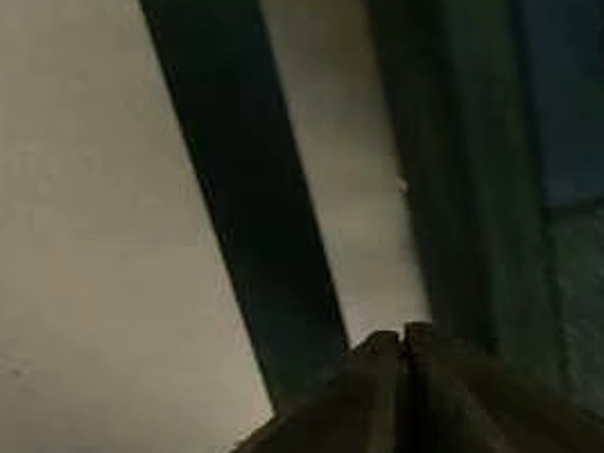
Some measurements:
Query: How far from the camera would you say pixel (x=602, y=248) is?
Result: 154 mm
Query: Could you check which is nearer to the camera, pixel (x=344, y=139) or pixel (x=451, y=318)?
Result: pixel (x=451, y=318)
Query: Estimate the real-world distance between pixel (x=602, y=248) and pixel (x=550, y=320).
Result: 15 mm
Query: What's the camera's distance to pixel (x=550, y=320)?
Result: 160 mm
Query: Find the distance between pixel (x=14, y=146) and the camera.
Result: 227 mm
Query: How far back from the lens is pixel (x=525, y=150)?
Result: 144 mm
